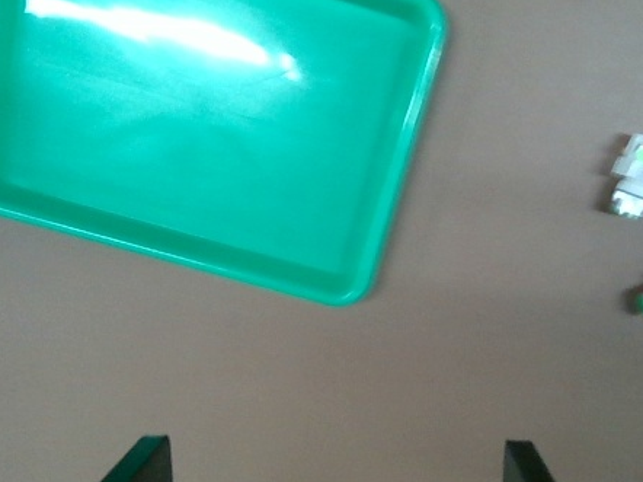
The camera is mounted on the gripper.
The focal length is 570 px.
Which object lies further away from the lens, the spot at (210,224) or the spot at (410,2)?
The spot at (210,224), I'd say.
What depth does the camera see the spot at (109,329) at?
It's about 51.9 cm away.
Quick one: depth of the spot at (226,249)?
Somewhere near 48.4 cm.
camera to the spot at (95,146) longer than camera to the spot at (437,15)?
yes
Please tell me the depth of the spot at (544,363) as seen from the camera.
Looks like 49.2 cm.
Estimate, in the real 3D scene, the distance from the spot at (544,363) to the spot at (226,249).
Straight line: 30.0 cm.
